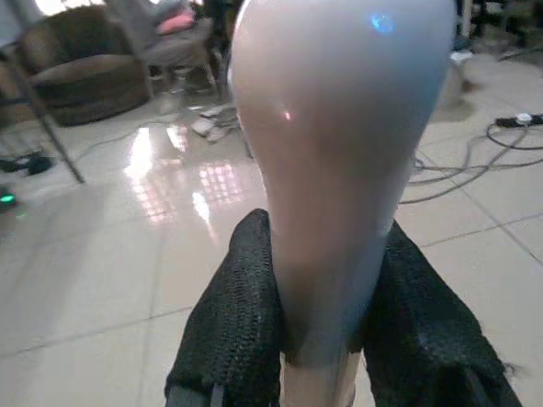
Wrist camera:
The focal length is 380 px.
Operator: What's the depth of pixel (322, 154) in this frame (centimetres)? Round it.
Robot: 7 centimetres.
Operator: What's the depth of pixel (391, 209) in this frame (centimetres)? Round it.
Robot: 6 centimetres.
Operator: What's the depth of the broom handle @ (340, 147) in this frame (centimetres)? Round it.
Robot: 7 centimetres.
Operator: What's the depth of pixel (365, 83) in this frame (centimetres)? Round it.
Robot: 6 centimetres.
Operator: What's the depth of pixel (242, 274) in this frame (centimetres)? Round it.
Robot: 7 centimetres.
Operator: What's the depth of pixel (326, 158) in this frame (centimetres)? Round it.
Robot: 7 centimetres.
